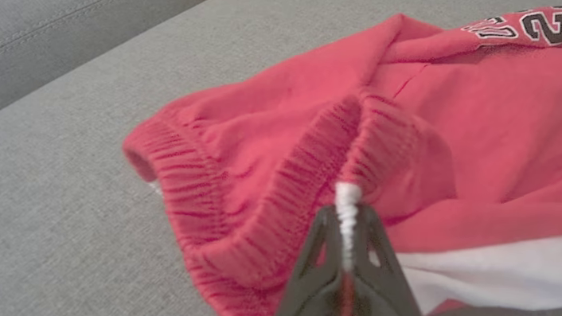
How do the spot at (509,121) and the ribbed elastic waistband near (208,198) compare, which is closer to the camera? The ribbed elastic waistband near (208,198).
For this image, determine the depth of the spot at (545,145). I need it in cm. 15.8 cm.
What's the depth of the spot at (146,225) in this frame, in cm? 18.2 cm.
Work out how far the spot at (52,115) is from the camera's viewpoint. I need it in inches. 10.1 in.
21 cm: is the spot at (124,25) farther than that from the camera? Yes.
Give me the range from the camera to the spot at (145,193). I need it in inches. 7.7 in.
